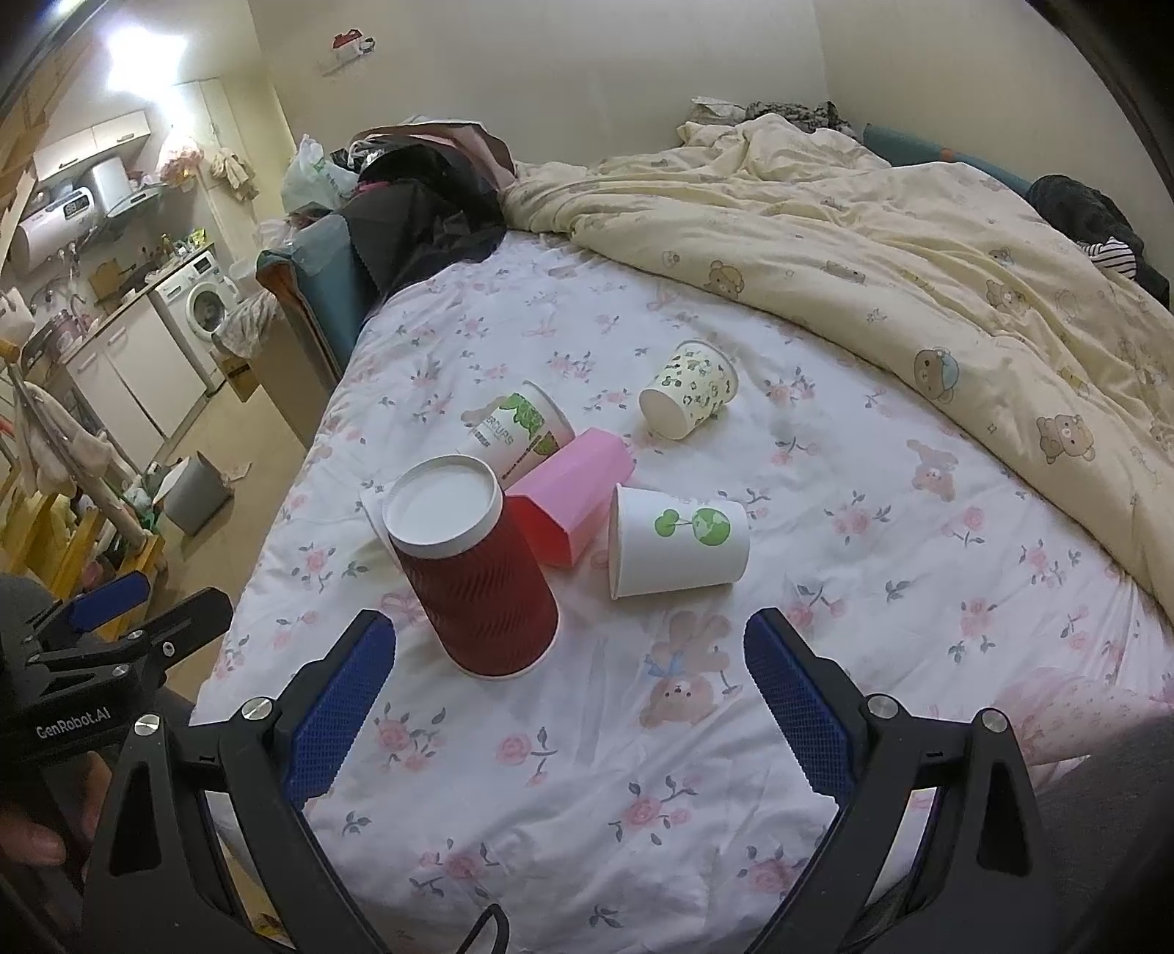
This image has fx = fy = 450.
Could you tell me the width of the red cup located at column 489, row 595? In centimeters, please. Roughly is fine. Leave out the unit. 6
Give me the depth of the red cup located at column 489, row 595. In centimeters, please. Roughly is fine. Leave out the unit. 22
